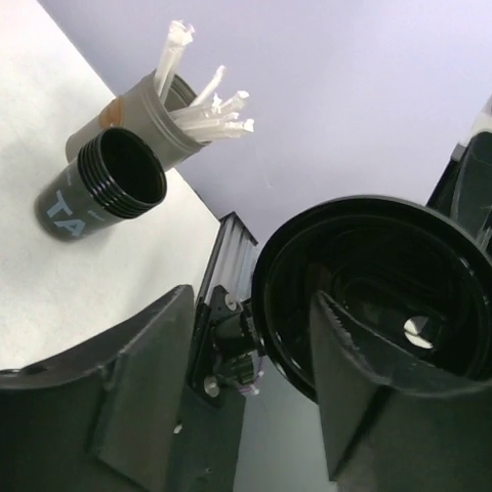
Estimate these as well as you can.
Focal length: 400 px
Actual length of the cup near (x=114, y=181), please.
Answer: 14.0 centimeters.
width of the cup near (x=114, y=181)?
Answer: 7.3 centimeters.
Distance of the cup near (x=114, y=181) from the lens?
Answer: 37.3 centimeters.
